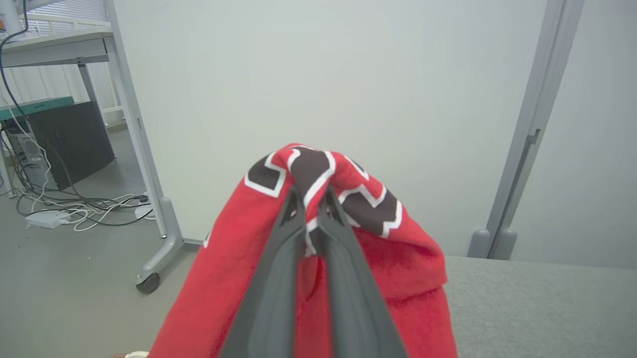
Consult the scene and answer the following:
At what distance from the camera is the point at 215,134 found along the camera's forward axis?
0.677 m

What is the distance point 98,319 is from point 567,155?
1.325 metres

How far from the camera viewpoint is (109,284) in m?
0.810

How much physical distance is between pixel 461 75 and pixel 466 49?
0.050 meters

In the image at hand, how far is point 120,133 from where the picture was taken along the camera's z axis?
6.555 feet

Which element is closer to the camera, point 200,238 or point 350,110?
point 350,110

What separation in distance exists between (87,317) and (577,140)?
1.385m

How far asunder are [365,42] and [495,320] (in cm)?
51.9

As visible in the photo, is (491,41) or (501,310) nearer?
(501,310)

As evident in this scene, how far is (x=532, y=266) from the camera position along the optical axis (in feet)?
1.140

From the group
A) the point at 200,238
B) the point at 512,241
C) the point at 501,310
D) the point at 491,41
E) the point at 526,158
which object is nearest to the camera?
the point at 501,310

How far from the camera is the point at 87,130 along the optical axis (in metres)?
1.415

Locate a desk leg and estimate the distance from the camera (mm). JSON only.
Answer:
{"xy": [149, 174], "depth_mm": 792}

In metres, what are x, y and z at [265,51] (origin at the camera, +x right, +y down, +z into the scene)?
(-0.121, -0.279, 0.563)

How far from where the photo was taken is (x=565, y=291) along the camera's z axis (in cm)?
29.9

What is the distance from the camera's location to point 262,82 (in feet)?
1.943

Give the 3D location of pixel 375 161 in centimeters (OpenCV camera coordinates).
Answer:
(14.3, -2.4, 60.6)

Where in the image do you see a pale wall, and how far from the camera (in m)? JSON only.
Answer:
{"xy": [349, 74], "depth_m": 0.545}

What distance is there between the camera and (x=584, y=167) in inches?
20.49
